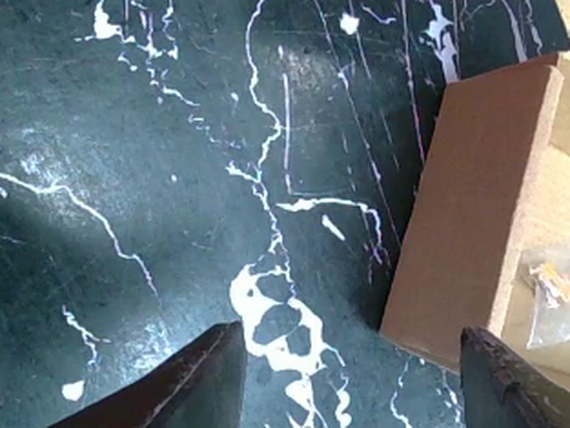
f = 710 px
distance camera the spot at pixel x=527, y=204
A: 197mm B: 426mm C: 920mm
A: 197mm
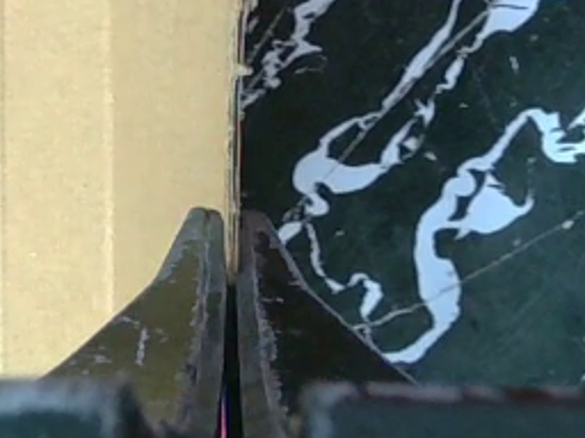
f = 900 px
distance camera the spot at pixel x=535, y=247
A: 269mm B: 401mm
A: 269mm
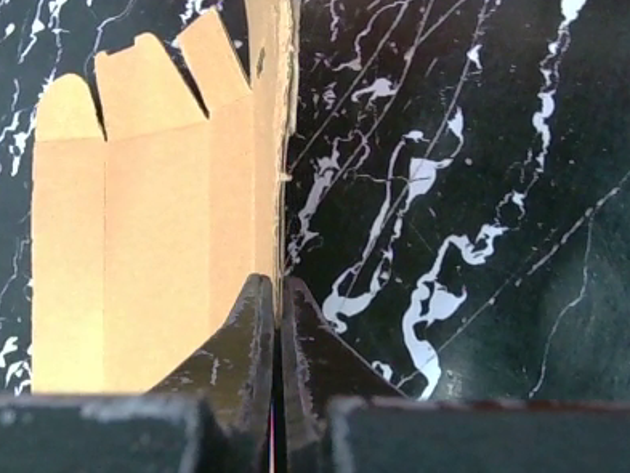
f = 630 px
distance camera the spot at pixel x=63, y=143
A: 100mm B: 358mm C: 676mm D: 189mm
B: 358mm
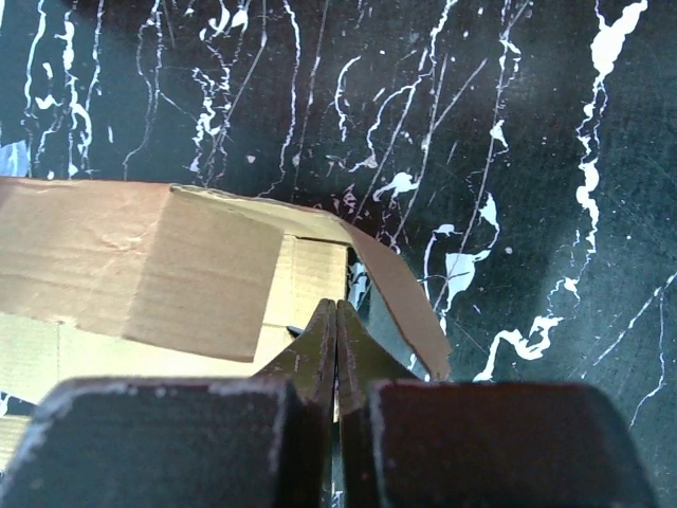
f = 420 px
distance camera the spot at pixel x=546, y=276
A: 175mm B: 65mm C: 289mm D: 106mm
A: 175mm
